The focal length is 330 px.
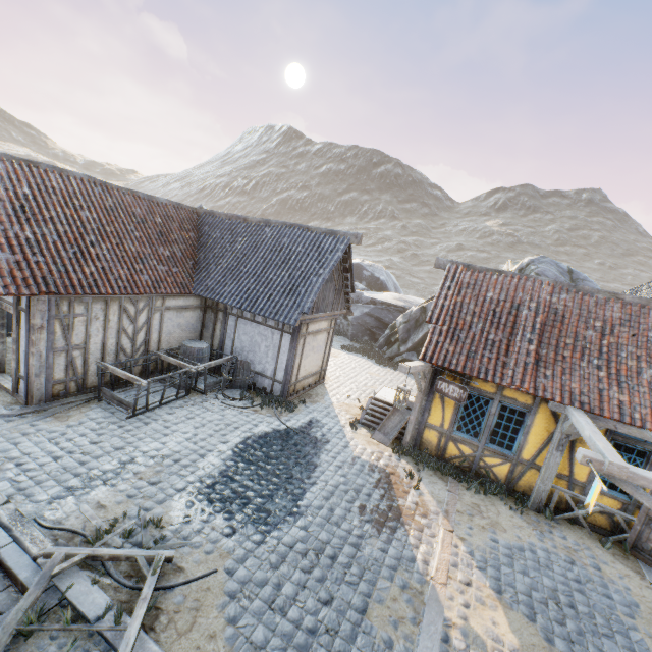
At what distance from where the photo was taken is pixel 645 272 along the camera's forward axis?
73.9m

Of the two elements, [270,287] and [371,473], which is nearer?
[371,473]

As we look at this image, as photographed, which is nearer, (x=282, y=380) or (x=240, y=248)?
(x=282, y=380)

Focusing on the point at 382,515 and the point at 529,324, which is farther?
the point at 529,324

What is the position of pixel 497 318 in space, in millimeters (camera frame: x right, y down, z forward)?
(4916, -219, 9336)

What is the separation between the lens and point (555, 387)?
7.99 meters

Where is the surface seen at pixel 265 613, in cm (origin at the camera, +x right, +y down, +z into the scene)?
(-88, 416, 471)

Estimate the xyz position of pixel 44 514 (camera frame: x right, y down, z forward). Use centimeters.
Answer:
(-474, 318, 548)

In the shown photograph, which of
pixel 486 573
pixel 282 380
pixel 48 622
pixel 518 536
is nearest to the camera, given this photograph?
pixel 48 622

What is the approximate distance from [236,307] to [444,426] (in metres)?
7.35

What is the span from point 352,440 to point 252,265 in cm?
686

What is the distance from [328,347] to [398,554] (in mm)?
8161

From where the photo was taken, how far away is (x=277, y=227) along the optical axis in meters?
12.4

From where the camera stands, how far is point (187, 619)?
175 inches

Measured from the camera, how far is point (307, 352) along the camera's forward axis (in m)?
11.8

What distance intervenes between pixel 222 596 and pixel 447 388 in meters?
6.63

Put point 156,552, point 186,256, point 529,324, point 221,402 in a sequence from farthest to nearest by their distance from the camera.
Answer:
1. point 186,256
2. point 221,402
3. point 529,324
4. point 156,552

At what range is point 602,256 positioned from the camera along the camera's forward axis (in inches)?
3100

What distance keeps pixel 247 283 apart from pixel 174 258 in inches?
113

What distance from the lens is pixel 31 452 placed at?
6746mm

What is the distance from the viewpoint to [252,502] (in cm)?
667

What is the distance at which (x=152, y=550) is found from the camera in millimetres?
5078

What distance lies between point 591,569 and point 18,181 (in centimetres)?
1629
